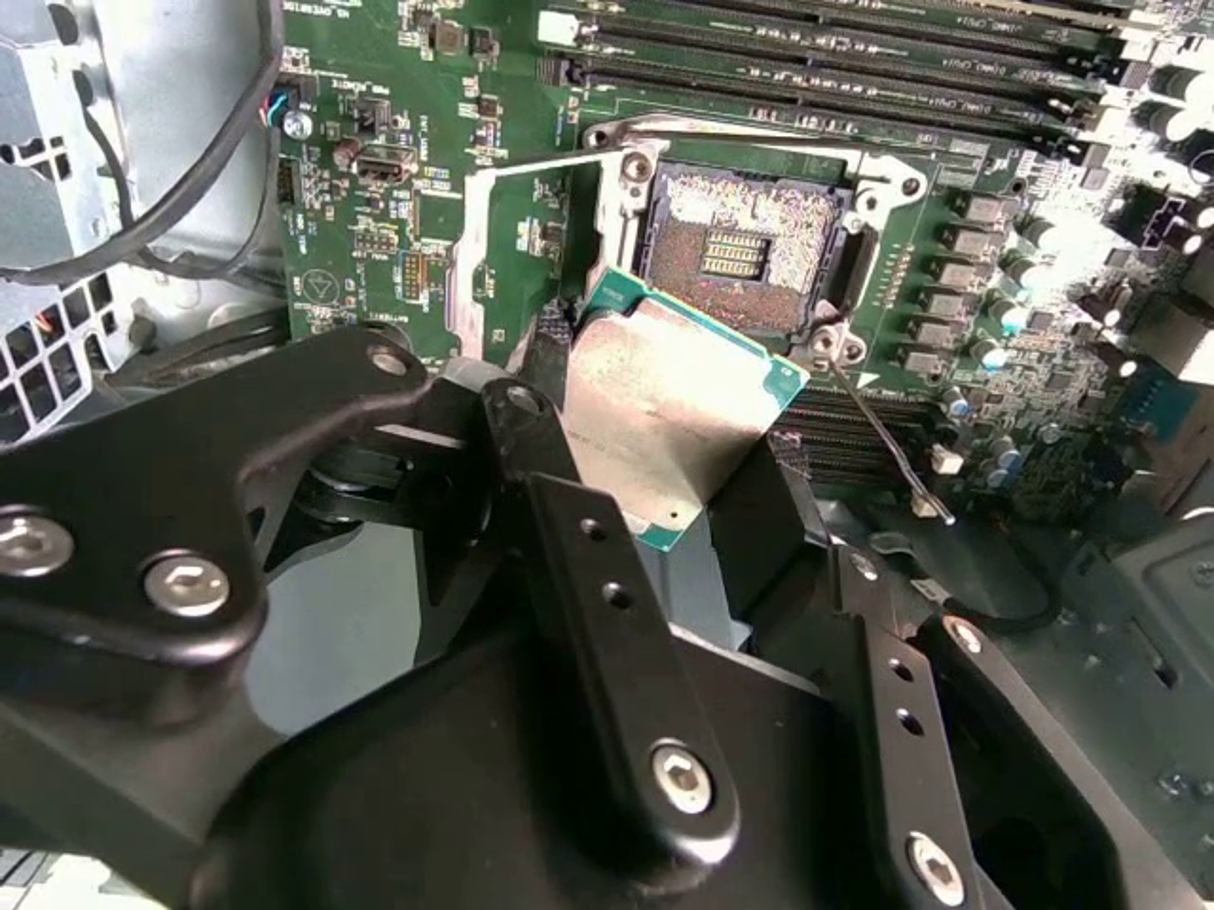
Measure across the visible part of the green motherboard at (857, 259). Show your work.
True size ~ 28.9 cm
Endpoints: (287, 259), (1199, 259)
Size in pixels = 1199 - 287 = 912 px
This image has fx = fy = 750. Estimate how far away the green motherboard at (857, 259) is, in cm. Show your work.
Distance from the camera = focal length * true size / size in pixels = 750 * 28.9 / 912 = 23.8 cm
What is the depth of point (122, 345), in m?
0.264
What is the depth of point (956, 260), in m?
0.233
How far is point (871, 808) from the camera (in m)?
0.072
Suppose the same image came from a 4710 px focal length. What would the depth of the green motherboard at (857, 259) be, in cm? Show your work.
Distance from the camera = focal length * true size / size in pixels = 4710 * 28.9 / 912 = 149.3 cm
